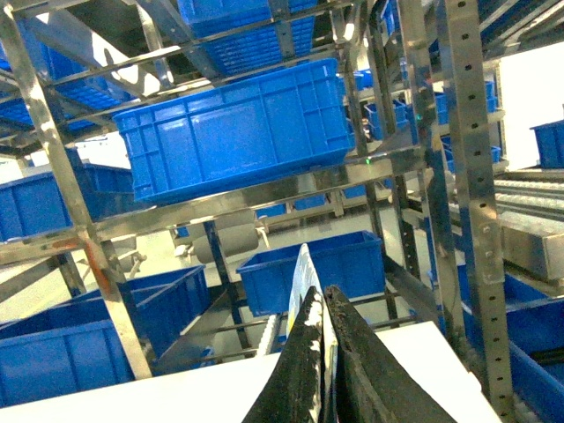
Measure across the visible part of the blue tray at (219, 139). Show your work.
Physical size ≈ 38.5 cm
Opposite edges: (130, 162), (342, 108)
Size in the image = √((342 - 130)² + (162 - 108)²) = 219 px
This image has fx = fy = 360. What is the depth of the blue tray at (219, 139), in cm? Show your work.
Depth = focal length · physical size / size in the image = 360 · 38.5 / 219 = 63.3 cm
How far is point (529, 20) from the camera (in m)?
1.012
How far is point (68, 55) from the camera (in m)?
0.732
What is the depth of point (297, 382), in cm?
6.5
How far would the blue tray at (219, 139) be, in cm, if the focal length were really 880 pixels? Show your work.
Depth = focal length · physical size / size in the image = 880 · 38.5 / 219 = 154.7 cm
